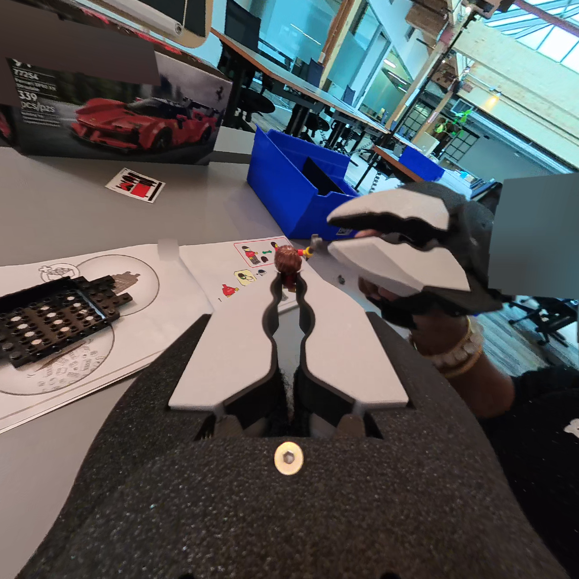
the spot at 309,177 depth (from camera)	54.8 cm.
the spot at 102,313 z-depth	19.8 cm.
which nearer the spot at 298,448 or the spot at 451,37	The spot at 298,448.
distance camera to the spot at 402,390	6.7 cm.
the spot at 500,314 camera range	293.0 cm.
